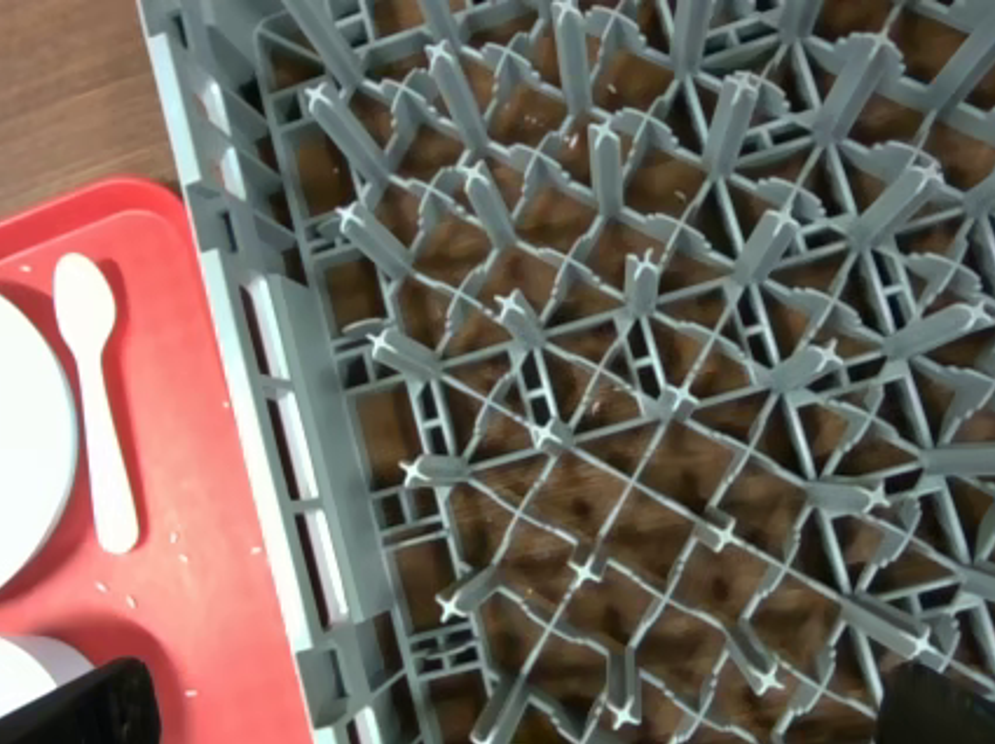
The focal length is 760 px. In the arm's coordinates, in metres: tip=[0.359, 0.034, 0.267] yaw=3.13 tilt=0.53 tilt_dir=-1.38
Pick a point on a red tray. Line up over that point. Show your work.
Red tray: at (183, 616)
Going straight down, the gripper lands at: (585, 543)
Error right in the image ≈ -0.208 m
Error up in the image ≈ -0.042 m
Image right, in the arm's axes = (cos(yaw), sin(yaw)) = (cos(3.13), sin(3.13)) = (-1.000, 0.012)
Image up, in the arm's axes = (-sin(yaw), cos(yaw)) = (-0.012, -1.000)
Move = error right × image right + error up × image up = -0.208 × (-1.000, 0.012) + (-0.042) × (-0.012, -1.000) = (0.209, 0.040) m
Goal = tip + move = (0.359, 0.034) + (0.209, 0.040) = (0.568, 0.074) m
Length of the move = √(0.209² + 0.040²) = 0.213 m
Lined up already (within 0.02 m)? 0.213 ≥ 0.02, so no
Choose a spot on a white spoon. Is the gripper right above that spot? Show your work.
White spoon: at (85, 295)
Going straight down, the gripper lands at: (585, 543)
Error right in the image ≈ -0.265 m
Error up in the image ≈ 0.125 m
Image right, in the arm's axes = (cos(yaw), sin(yaw)) = (cos(3.13), sin(3.13)) = (-1.000, 0.012)
Image up, in the arm's axes = (-sin(yaw), cos(yaw)) = (-0.012, -1.000)
Move = error right × image right + error up × image up = -0.265 × (-1.000, 0.012) + 0.125 × (-0.012, -1.000) = (0.264, -0.128) m
Goal = tip + move = (0.359, 0.034) + (0.264, -0.128) = (0.623, -0.094) m
Length of the move = √(0.264² + (-0.128)²) = 0.293 m
Lined up (within 0.02 m)? 0.293 ≥ 0.02, so no
